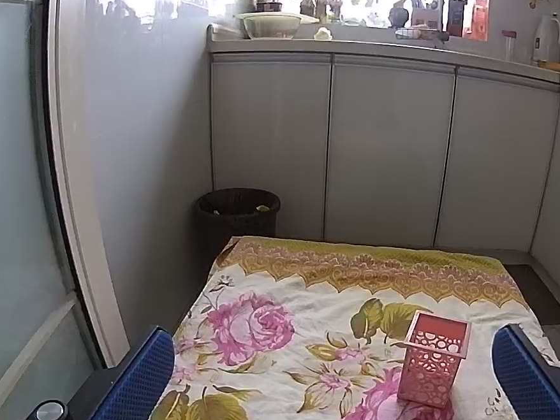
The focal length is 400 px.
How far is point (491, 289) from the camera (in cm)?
73.6
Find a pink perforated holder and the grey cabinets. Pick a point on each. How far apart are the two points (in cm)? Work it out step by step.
Pink perforated holder: pixel (433, 362), depth ≈ 44.6 cm
Grey cabinets: pixel (387, 153), depth ≈ 128.8 cm
Offset in the image plane ≈ 39.9 cm
Depth offset = 128.8 - 44.6 = 84.2 cm
Straight-line distance = √(offset in the image plane² + depth offset²) = √(39.9² + 84.2²) = 93.2 cm
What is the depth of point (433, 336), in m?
0.503
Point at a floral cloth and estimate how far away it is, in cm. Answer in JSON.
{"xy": [271, 377], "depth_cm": 51.0}
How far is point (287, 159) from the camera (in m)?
1.300
